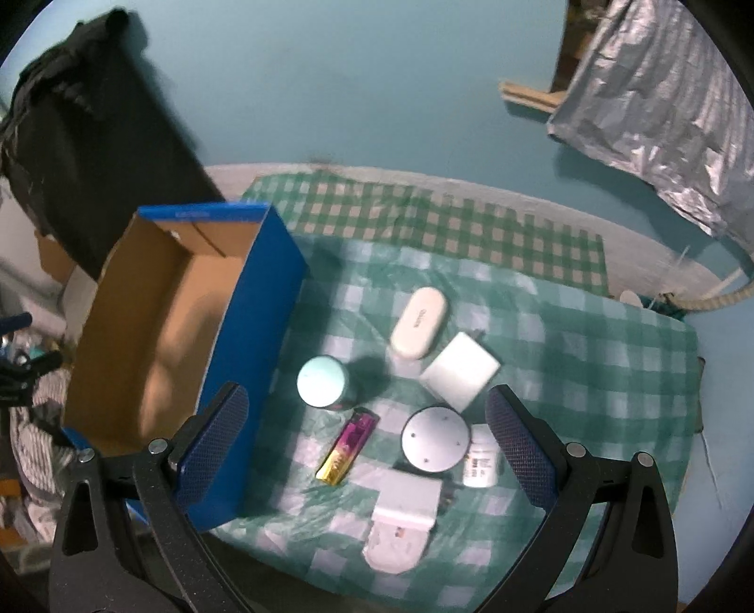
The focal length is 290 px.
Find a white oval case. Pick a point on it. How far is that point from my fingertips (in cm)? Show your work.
Where the fingertips would meet: at (367, 385), depth ≈ 12.9 cm
White oval case: at (419, 323), depth ≈ 26.5 cm
Ahead = object depth - fingertip depth = 26.5 - 12.9 = 13.6 cm
Right of the fingertips ≈ 4.8 cm
Down from the fingertips ≈ -2.0 cm
Total distance = √(ahead² + right² + down²) = √(13.6² + 4.8² + (-2.0)²) = 14.6 cm
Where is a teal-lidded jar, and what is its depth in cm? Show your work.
Pixel: (324, 381)
Edge pixels: (326, 355), (326, 409)
Size in the image = 409 - 355 = 54 px
True size ≈ 4.2 cm
Depth = focal length · true size / size in the image = 290 · 4.2 / 54 = 22.6 cm
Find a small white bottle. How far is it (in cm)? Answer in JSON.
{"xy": [480, 460], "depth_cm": 20.7}
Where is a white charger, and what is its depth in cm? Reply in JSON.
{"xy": [407, 497], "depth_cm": 19.8}
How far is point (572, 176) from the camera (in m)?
0.536
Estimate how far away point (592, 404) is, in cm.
22.7
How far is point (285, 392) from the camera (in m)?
0.283
